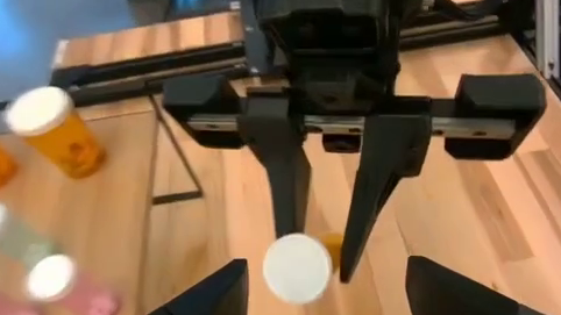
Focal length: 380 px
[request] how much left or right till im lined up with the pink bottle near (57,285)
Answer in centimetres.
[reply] left by 14.0 centimetres
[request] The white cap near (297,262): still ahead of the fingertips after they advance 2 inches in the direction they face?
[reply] no
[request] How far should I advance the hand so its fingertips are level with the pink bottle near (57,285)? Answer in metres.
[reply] roughly 0.083 metres
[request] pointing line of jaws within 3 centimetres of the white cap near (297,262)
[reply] yes
